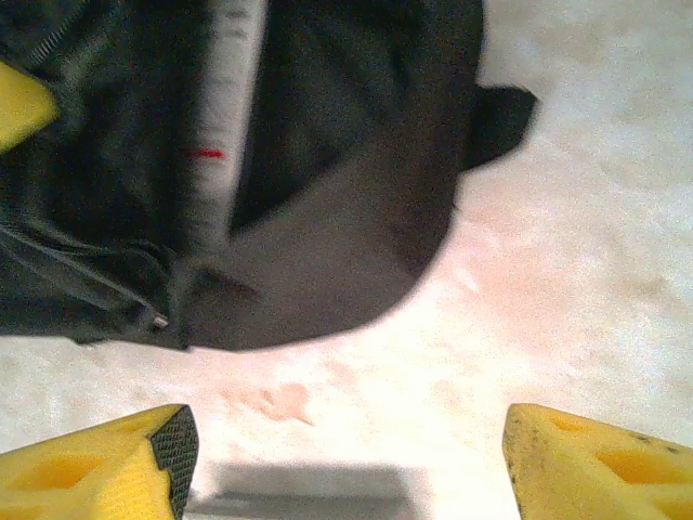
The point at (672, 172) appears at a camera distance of 198mm.
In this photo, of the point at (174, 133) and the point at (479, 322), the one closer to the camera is the point at (479, 322).
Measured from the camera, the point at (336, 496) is 264mm away.
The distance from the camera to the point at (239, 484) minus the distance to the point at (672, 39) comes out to 96mm.
